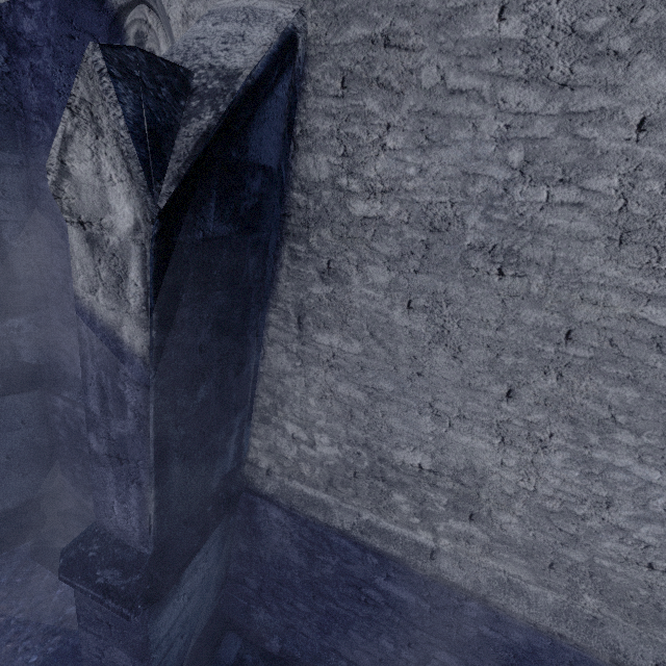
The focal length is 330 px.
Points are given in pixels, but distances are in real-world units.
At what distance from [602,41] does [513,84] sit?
0.39 m

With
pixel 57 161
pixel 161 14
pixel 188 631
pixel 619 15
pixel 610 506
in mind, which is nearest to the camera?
pixel 57 161

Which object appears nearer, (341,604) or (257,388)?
(257,388)

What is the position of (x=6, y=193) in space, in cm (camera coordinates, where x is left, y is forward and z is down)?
(315, 321, -135)

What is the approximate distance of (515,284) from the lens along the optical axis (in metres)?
2.07

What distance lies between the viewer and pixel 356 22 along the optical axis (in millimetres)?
1965

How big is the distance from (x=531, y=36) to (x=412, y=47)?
61 cm

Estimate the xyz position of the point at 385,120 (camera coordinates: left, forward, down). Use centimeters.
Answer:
(-33, 206, -132)

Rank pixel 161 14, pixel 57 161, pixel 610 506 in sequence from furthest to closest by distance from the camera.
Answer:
pixel 161 14
pixel 610 506
pixel 57 161

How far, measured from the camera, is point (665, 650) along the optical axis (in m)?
2.41

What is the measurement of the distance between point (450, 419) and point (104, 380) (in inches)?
89.9

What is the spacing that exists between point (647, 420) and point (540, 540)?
1.20m

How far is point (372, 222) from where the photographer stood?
7.44ft

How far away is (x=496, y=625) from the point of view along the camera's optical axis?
2.69 meters

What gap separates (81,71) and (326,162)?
1.35m

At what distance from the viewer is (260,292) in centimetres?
259

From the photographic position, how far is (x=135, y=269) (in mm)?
1567

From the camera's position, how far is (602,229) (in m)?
1.85

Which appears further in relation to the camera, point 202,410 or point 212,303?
point 202,410

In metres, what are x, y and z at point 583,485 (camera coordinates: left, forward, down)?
(-1.72, 2.29, 1.05)

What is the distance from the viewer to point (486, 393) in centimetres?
234

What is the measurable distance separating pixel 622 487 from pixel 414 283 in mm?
1926
